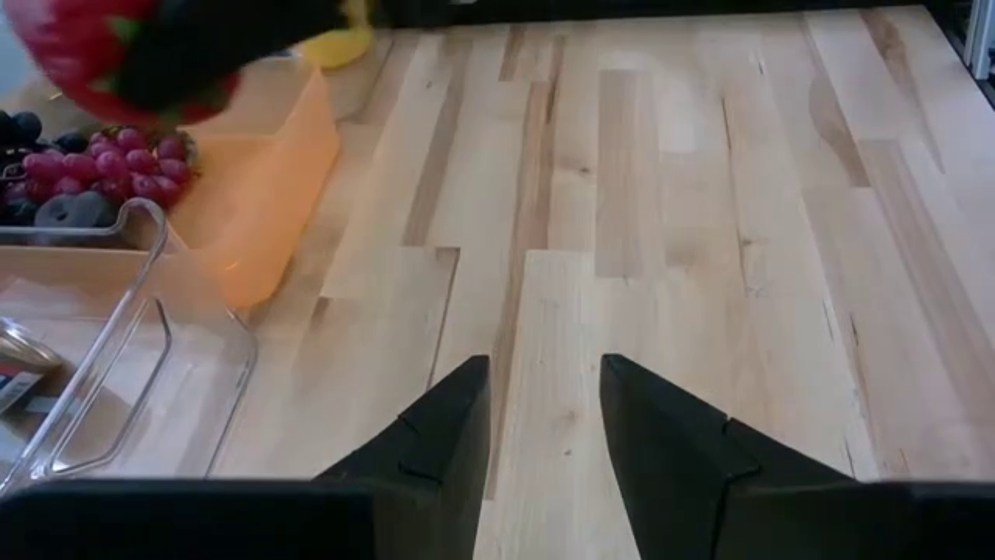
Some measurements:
In a per-half count of items, which half's total, left or right, does the dark round fruit near (25,119) add to?
left

From the camera's view, which way would the strawberry near (78,33) have to be slid to move it away from the gripper, left or right?
left

For the strawberry near (78,33) to be deleted by the crop, which half of the frame should be trimmed off, left or right?
left

If the dark round fruit near (25,119) were pushed sideways toward the image's nearest edge, would it go right or left?
left

